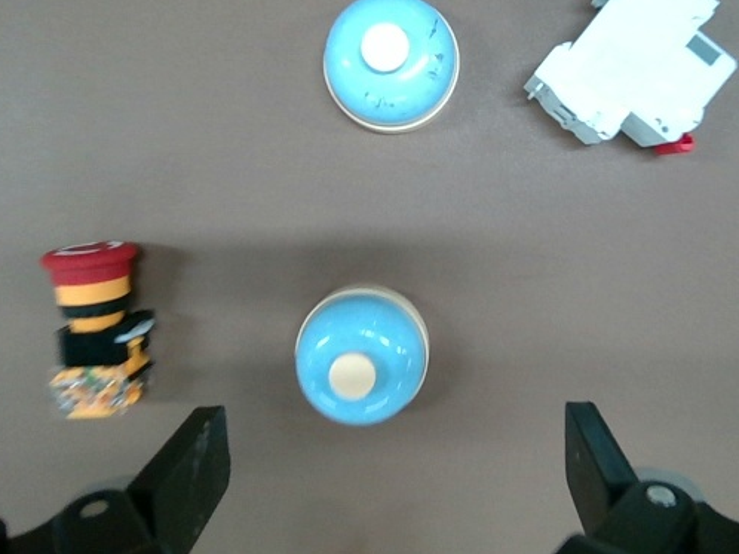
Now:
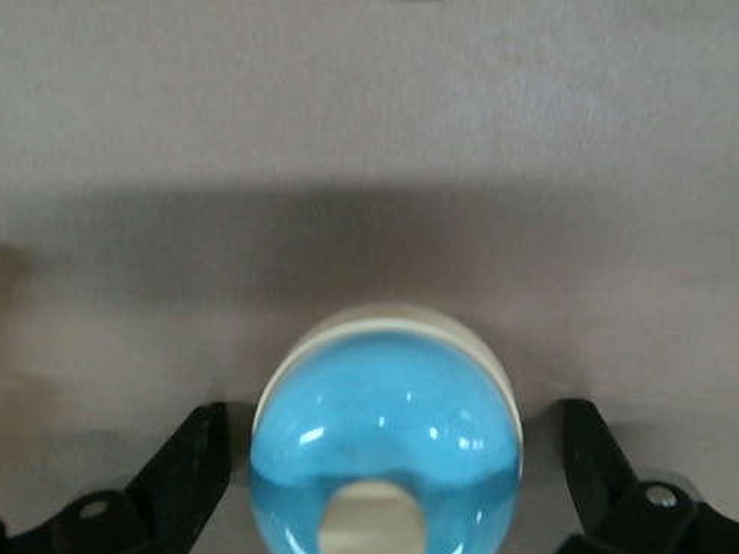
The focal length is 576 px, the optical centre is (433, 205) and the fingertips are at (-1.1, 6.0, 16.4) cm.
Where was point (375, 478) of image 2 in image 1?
[355, 352]
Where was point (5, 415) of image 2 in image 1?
[169, 334]
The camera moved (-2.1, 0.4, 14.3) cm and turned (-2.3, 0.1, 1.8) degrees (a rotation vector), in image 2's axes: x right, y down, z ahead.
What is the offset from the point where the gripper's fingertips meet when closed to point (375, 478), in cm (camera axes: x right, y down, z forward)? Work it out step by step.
Same point in image 1: (355, 352)
Lens distortion: small
Corrected for the turn = (355, 352) rotated by (2.3, -0.1, -1.8) degrees = (359, 330)
Shift in y = 330 − 478 = -148 px
Pixels from centre = 330 − 205 = 125 px
Depth = (focal length × move down − pixels from centre × move ahead) / shift = (576 × 0.4 − 125 × 14.3) / (-148) = (230.4 − 1787.5) / (-148) = -1557.1 / (-148) = 10.5 cm
Right of the camera = (x − centre x) × depth / focal length = (375 − 433) × 10.5 / 576 = -1.1 cm
Down from the camera = (y − centre y) × depth / focal length = (478 − 205) × 10.5 / 576 = 5.0 cm
From the fingertips = (right, down, depth) − fingertips = (-1.1, 5.0, 10.5) − (-1.1, 6.0, 16.4) = (0.0, -1.0, -5.9) cm
Between the fingers? no
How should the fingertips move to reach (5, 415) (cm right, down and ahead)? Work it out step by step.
Same point in image 1: (169, 334)
Lens distortion: small
Corrected for the turn = (169, 334) rotated by (2.3, -0.1, -1.8) degrees = (174, 318)
Shift in x = 174 − 5 = 169 px
Pixels from centre = 174 − 433 = -259 px
Depth = (focal length × move right − pixels from centre × move ahead) / shift = (576 × (-2.1) − (-259) × 14.3) / 169 = (-1209.6 − (-3703.7)) / 169 = 2494.1 / 169 = 14.8 cm
Right of the camera ≈ -11.2 cm
Down from the camera ≈ 5.4 cm
From the fingertips = (right, down, depth) − fingertips = (-11.2, 5.4, 14.8) − (-1.1, 6.0, 16.4) = (-10.1, -0.6, -1.6) cm
Between the fingers? no
